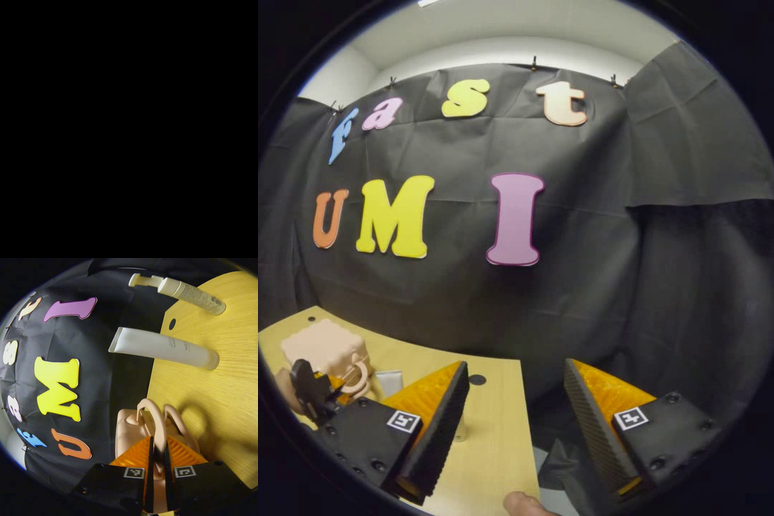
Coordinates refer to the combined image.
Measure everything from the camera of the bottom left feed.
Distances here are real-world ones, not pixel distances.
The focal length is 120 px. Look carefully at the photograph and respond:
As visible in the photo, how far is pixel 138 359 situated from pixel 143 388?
0.159 metres

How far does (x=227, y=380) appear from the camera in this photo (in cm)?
13.6

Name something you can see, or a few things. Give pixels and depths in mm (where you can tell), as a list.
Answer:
- white tube (162, 347): 140 mm
- white pump bottle (188, 292)
- wooden table (252, 383): 87 mm
- small pink suitcase (130, 426)

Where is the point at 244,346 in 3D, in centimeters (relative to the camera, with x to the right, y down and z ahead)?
(17.5, -7.8, 9.8)

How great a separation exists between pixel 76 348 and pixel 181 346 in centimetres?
49.5

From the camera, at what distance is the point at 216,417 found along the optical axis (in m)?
0.147

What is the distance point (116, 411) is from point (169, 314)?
1.942ft

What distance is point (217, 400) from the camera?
0.153m

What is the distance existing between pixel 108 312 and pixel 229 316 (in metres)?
0.497

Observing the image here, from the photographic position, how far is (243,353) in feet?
0.331

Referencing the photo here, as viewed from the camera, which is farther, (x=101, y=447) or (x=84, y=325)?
(x=101, y=447)

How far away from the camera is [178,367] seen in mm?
307

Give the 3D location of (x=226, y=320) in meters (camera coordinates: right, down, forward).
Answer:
(0.183, -0.162, 0.126)

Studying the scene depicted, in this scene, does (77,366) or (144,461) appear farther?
(77,366)

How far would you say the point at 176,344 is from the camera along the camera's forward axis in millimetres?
141

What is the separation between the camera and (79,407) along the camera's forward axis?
22.08 inches

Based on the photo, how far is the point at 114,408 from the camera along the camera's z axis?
0.560 metres

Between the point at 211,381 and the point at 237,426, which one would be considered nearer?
the point at 237,426
